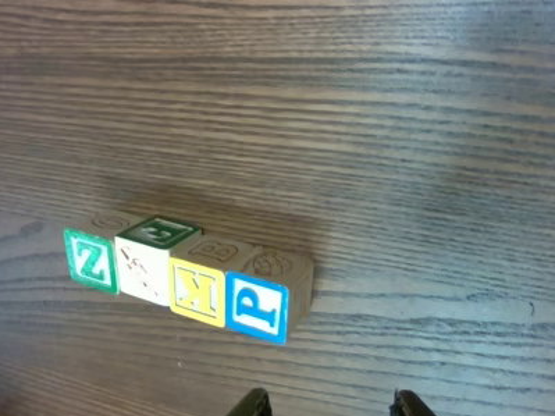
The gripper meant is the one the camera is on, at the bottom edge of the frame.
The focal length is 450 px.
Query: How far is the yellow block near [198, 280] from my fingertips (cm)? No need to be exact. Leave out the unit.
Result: 12
